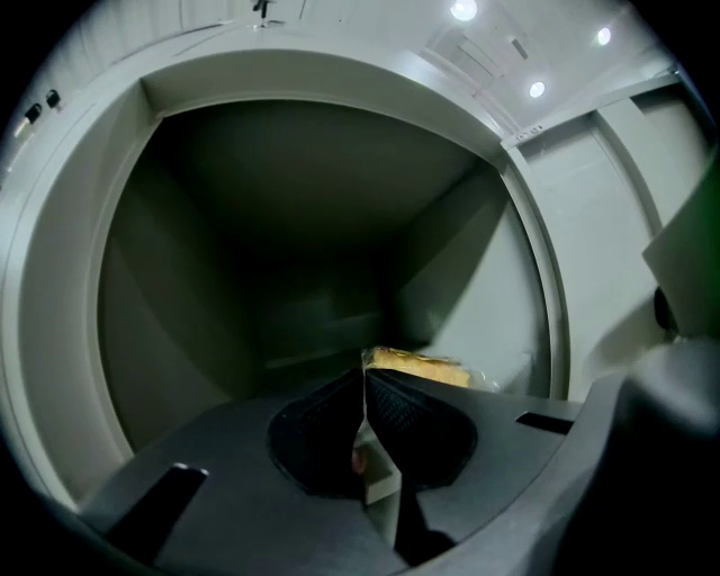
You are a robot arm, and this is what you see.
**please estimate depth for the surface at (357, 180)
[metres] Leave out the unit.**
0.153

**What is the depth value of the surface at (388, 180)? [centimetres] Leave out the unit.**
15.9

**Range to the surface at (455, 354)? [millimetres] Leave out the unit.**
246

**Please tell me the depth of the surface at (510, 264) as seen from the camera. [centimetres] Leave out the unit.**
14.6

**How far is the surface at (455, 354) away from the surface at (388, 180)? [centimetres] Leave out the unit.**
26.9

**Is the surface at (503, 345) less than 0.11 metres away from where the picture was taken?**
No.

